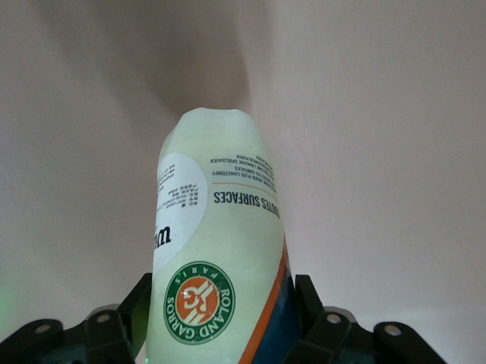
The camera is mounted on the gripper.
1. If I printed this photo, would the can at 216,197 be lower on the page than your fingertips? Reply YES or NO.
NO
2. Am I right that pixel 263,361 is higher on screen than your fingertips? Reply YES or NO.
NO
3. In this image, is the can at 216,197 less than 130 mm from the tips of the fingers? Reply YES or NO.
YES
